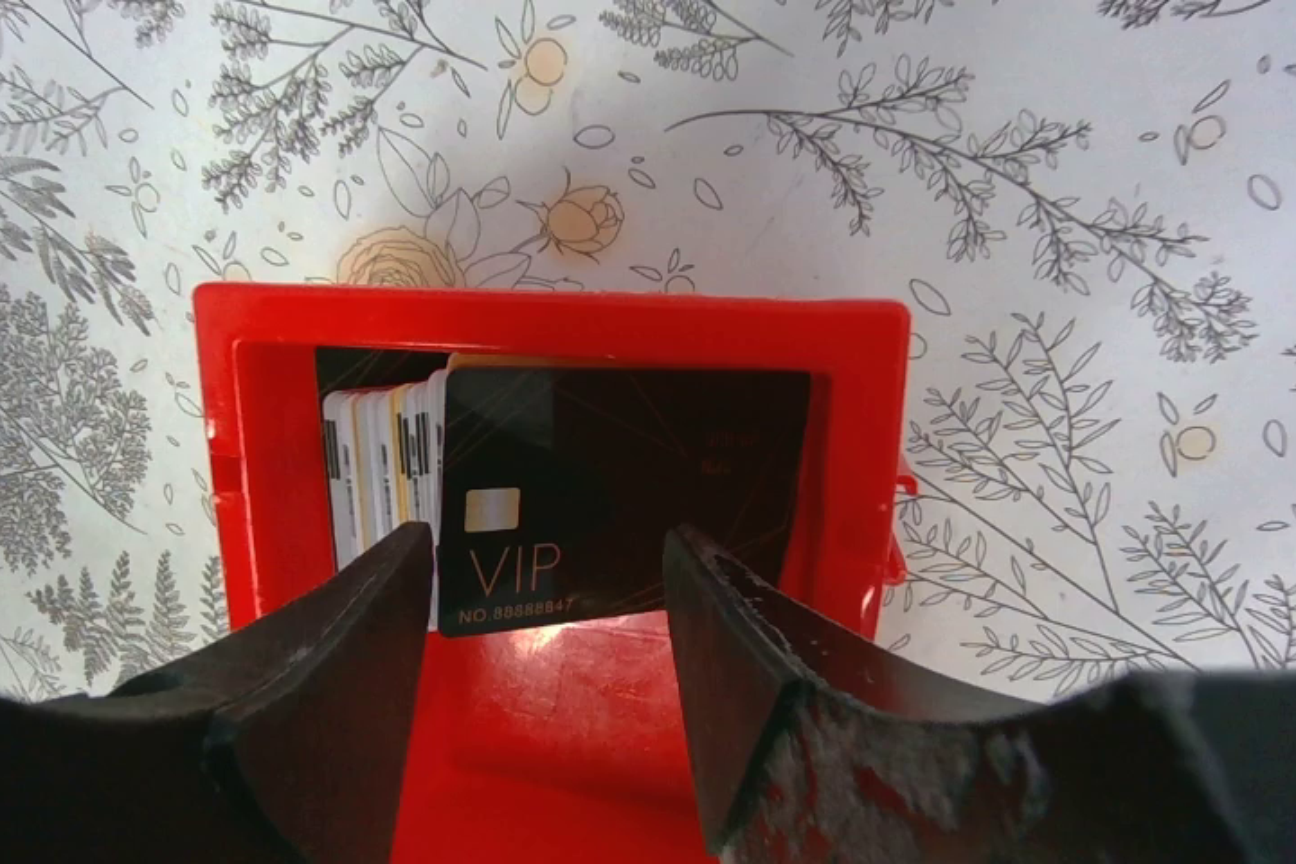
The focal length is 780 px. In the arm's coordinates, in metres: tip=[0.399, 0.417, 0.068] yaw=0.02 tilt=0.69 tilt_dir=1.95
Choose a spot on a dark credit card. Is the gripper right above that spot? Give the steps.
Dark credit card: at (593, 454)
Going straight down, the gripper lands at: (550, 532)
Error right in the picture ≈ 0.007 m
Error up in the picture ≈ 0.015 m
Picture right, in the arm's axes = (cos(yaw), sin(yaw)) = (cos(0.02), sin(0.02)) = (1.000, 0.020)
Picture up, in the arm's axes = (-sin(yaw), cos(yaw)) = (-0.020, 1.000)
Move = error right · picture right + error up · picture up = 0.007 · (1.000, 0.020) + 0.015 · (-0.020, 1.000) = (0.007, 0.015) m
New position = tip + move = (0.399, 0.417) + (0.007, 0.015) = (0.406, 0.432) m
Distance to move = √(0.007² + 0.015²) = 0.017 m
Lined up (within 0.02 m)? 0.017 < 0.02, so yes
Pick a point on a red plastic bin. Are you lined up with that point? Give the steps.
Red plastic bin: at (546, 764)
Going straight down, the gripper lands at: (550, 532)
Error right in the picture ≈ -0.020 m
Error up in the picture ≈ -0.098 m
Picture right, in the arm's axes = (cos(yaw), sin(yaw)) = (cos(0.02), sin(0.02)) = (1.000, 0.020)
Picture up, in the arm's axes = (-sin(yaw), cos(yaw)) = (-0.020, 1.000)
Move = error right · picture right + error up · picture up = -0.020 · (1.000, 0.020) + (-0.098) · (-0.020, 1.000) = (-0.018, -0.098) m
New position = tip + move = (0.399, 0.417) + (-0.018, -0.098) = (0.381, 0.319) m
Distance to move = √((-0.018)² + (-0.098)²) = 0.100 m
Lined up (within 0.02 m)? 0.100 ≥ 0.02, so no
